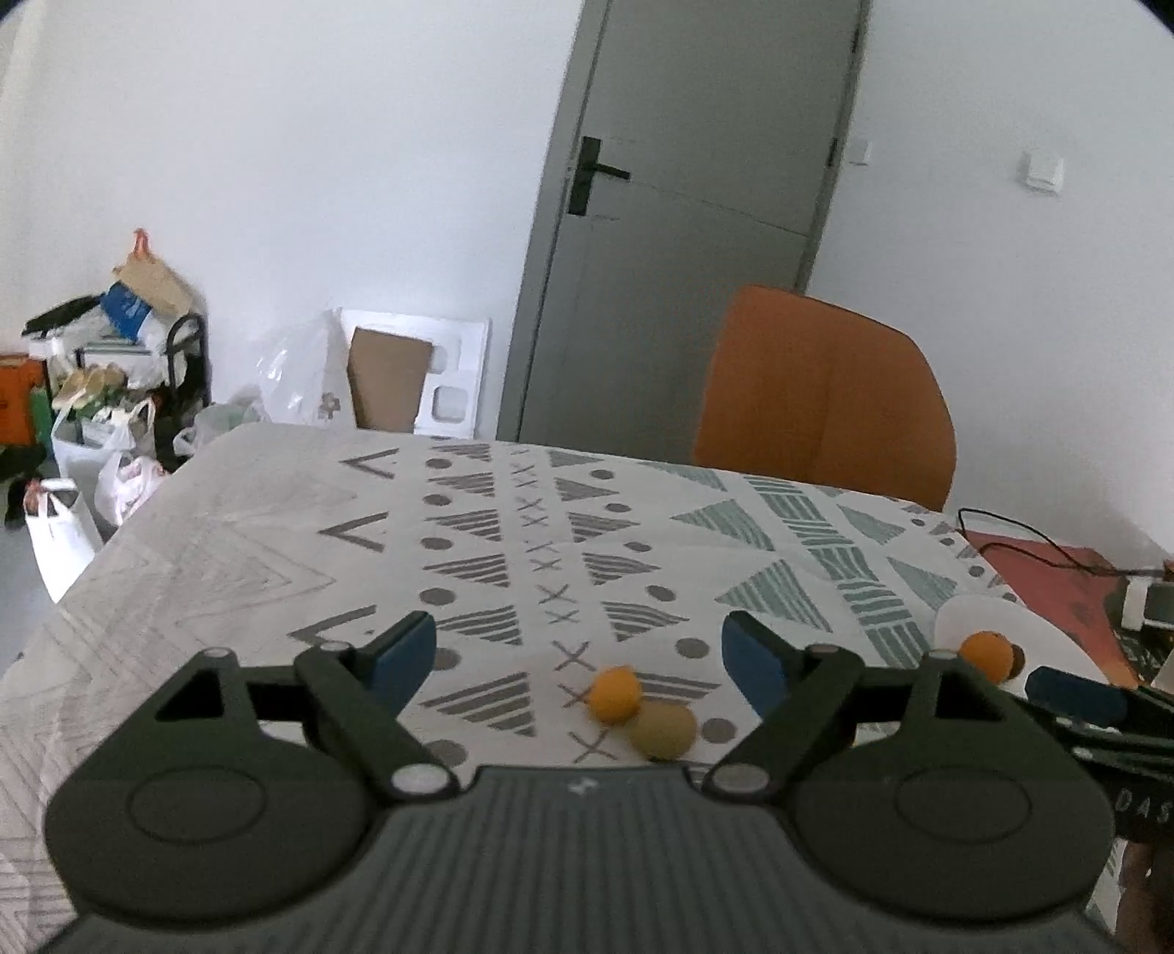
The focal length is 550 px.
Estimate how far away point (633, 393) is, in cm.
171.1
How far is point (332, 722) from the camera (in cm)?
7.2
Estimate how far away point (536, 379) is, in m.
1.64
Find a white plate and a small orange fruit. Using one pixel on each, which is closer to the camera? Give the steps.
White plate: at (963, 614), depth: about 29.7 cm
Small orange fruit: at (613, 697), depth: about 22.4 cm
Depths: 22.4 < 29.7
Closer to the camera: small orange fruit
